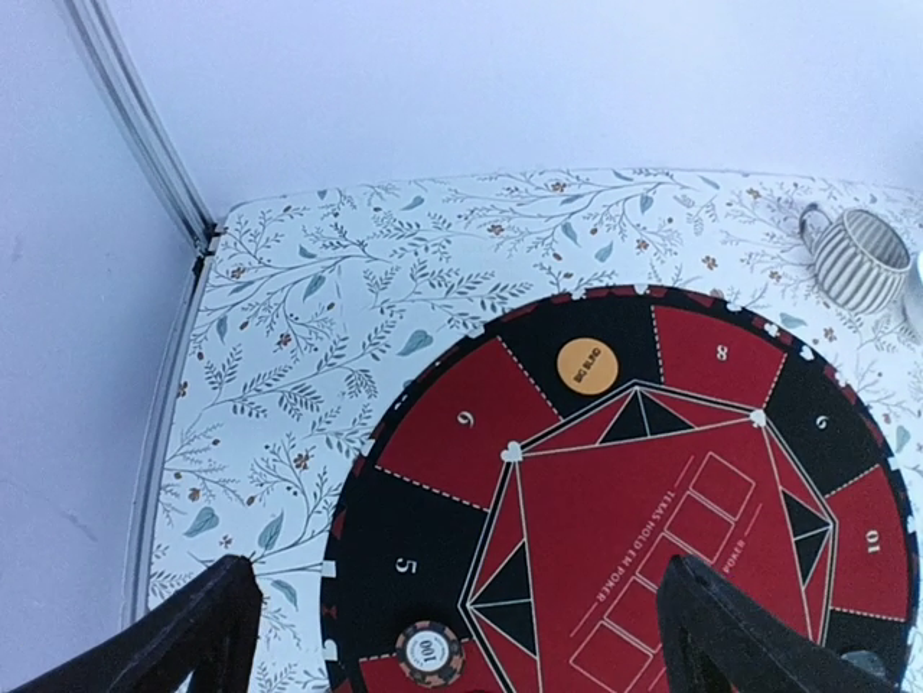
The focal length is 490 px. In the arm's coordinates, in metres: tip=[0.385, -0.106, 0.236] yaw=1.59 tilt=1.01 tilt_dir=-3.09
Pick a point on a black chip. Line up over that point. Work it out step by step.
Black chip: at (430, 654)
Where the gripper would land: (478, 607)
Offset right in the image ~ -0.029 m
Offset up in the image ~ -0.031 m
Image right, in the arm's axes = (cos(yaw), sin(yaw)) = (cos(1.59), sin(1.59)) = (-0.019, 1.000)
Image up, in the arm's axes = (-sin(yaw), cos(yaw)) = (-1.000, -0.019)
Move = offset right * image right + offset up * image up = -0.029 * (-0.019, 1.000) + (-0.031) * (-1.000, -0.019) = (0.032, -0.028) m
New position = tip + move = (0.385, -0.106) + (0.032, -0.028) = (0.417, -0.134) m
Length of the move = sqrt(0.032**2 + (-0.028)**2) = 0.043 m
Lined up already (within 0.02 m)? 0.043 >= 0.02, so no
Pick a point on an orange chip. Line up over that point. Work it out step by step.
Orange chip: at (587, 365)
Where the gripper would land: (478, 607)
Offset right in the image ~ 0.089 m
Offset up in the image ~ 0.176 m
Image right, in the arm's axes = (cos(yaw), sin(yaw)) = (cos(1.59), sin(1.59)) = (-0.019, 1.000)
Image up, in the arm's axes = (-sin(yaw), cos(yaw)) = (-1.000, -0.019)
Move = offset right * image right + offset up * image up = 0.089 * (-0.019, 1.000) + 0.176 * (-1.000, -0.019) = (-0.178, 0.086) m
New position = tip + move = (0.385, -0.106) + (-0.178, 0.086) = (0.207, -0.020) m
Length of the move = sqrt((-0.178)**2 + 0.086**2) = 0.198 m
Lined up already (within 0.02 m)? 0.198 >= 0.02, so no
